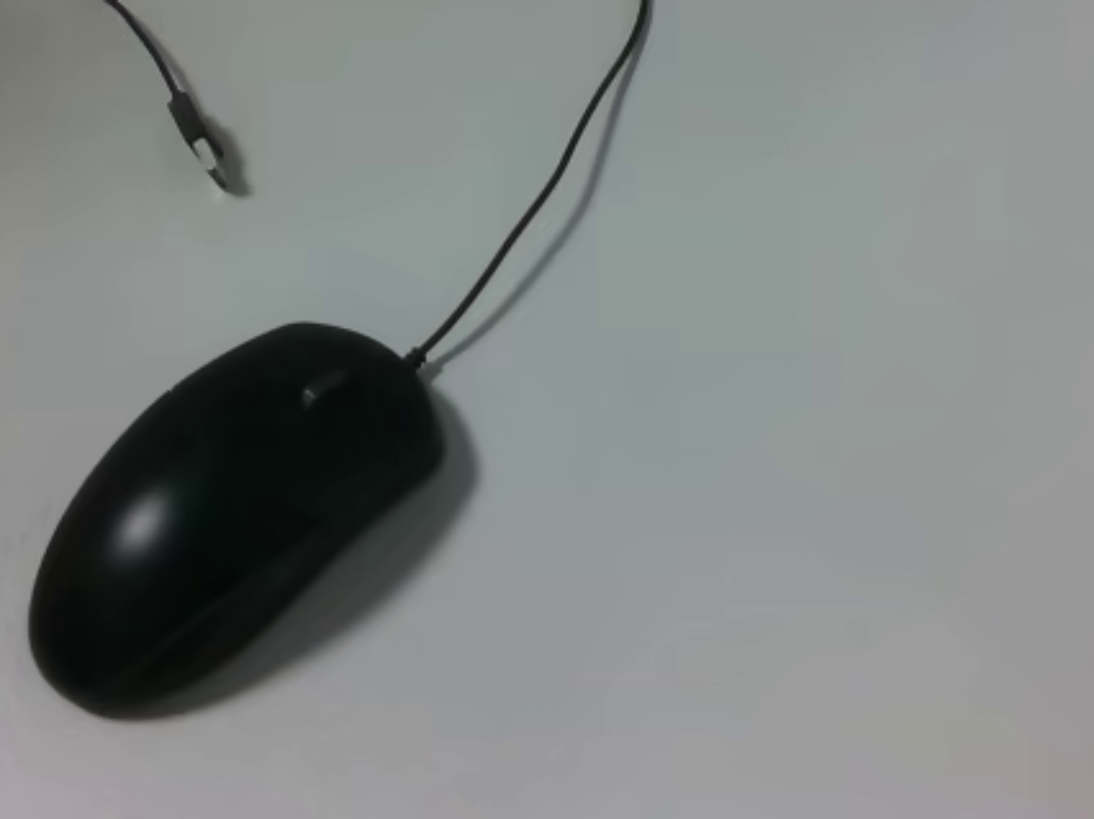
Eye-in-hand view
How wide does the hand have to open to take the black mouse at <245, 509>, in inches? 2.3 inches or so.
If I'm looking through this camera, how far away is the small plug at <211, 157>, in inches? Approximately 18.6 inches.
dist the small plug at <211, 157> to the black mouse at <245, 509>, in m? Best guess: 0.138 meters.
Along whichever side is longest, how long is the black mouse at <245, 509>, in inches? I'd guess 4.4 inches.
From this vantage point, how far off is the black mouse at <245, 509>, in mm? Close to 368 millimeters.
